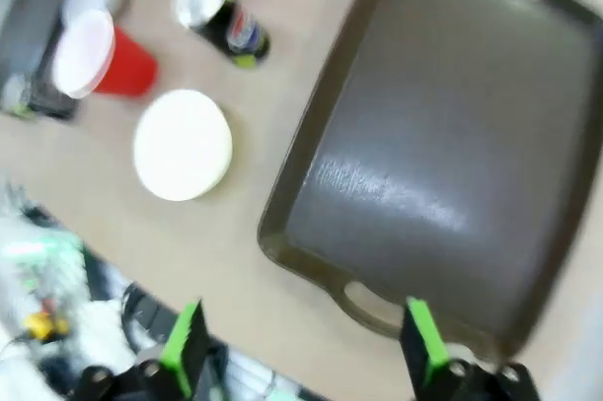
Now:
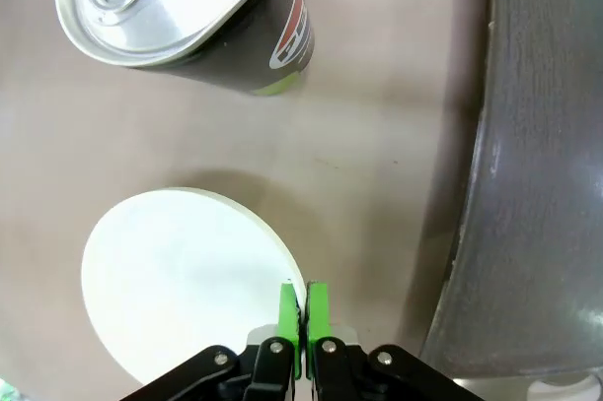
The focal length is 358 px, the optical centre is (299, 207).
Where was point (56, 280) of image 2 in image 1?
[125, 139]
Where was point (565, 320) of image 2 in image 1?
[381, 234]
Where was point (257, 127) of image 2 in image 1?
[237, 83]
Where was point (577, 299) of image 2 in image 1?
[391, 219]
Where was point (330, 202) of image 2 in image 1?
[255, 120]
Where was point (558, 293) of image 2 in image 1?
[373, 207]
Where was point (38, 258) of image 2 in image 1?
[121, 126]
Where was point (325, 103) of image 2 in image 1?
[266, 78]
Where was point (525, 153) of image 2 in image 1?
[354, 113]
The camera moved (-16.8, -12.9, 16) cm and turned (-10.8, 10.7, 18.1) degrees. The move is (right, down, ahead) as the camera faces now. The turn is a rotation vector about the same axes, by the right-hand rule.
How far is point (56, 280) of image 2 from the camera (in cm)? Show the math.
Match in image 1: (125, 139)
Lens distortion: too large to triangulate
Depth by eye ≈ 20.9 cm
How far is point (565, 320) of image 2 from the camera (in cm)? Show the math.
Match in image 1: (381, 234)
Lens distortion: too large to triangulate
Depth by eye ≈ 18.3 cm
